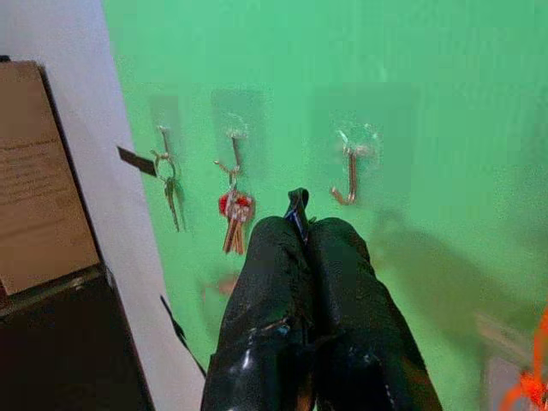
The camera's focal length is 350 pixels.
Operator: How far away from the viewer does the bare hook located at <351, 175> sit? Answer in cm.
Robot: 15.8 centimetres.
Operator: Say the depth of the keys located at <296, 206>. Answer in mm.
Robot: 104 millimetres.
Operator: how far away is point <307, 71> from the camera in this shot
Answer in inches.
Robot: 6.3 inches.
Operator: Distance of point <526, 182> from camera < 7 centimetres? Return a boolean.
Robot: False
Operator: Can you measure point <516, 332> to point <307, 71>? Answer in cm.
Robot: 13.5 centimetres.
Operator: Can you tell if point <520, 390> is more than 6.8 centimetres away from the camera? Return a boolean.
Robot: True
